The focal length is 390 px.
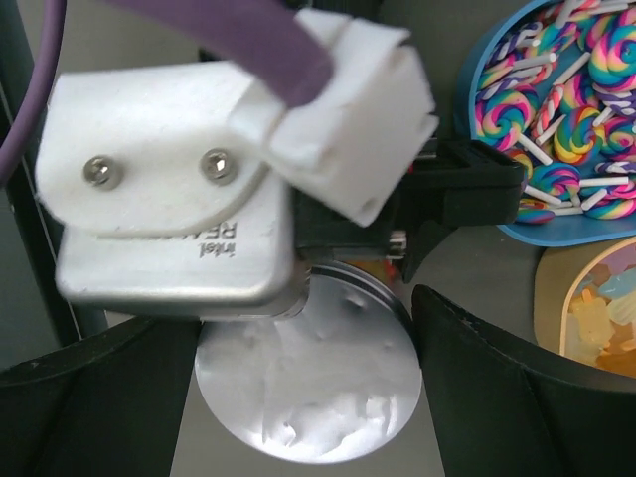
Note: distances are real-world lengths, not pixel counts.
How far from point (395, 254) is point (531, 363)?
49 mm

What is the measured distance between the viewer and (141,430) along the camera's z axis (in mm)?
96

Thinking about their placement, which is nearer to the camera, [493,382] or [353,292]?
[493,382]

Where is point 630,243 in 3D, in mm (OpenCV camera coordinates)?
(154, 1, 190)

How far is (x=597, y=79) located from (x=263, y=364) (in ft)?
0.57

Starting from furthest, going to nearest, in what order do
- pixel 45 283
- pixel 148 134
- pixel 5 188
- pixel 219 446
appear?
pixel 219 446 > pixel 45 283 > pixel 5 188 > pixel 148 134

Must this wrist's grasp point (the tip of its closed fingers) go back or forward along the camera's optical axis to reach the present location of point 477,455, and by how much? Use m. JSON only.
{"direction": "back", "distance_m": 0.057}

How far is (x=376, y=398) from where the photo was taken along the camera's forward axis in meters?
0.14

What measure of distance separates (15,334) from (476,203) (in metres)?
0.32

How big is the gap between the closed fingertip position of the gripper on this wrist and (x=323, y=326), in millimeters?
17

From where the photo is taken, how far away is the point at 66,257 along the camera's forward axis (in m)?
0.06

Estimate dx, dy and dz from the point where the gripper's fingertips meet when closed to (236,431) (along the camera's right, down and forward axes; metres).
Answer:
(-0.028, 0.054, 0.002)

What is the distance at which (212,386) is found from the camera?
14.8 cm

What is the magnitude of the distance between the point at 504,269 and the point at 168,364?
0.19 metres

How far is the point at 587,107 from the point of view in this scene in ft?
0.54

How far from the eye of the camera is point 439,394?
0.12 meters

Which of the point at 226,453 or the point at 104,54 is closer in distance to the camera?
the point at 104,54

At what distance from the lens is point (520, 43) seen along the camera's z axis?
153 mm

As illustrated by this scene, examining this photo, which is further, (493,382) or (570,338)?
(570,338)

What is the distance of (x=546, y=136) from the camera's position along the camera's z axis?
169mm

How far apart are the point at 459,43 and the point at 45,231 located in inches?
10.92

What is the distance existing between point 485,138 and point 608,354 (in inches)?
6.27

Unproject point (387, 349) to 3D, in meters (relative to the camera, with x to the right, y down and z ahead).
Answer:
(0.024, 0.037, 0.135)

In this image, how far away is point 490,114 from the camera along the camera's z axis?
16.3 centimetres

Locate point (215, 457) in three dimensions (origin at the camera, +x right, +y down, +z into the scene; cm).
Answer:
(-8.1, 17.1, 30.5)

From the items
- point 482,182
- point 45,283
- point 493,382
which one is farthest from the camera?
point 45,283

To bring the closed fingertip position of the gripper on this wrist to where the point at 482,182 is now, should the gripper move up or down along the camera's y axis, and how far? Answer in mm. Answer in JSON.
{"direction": "up", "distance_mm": 37}
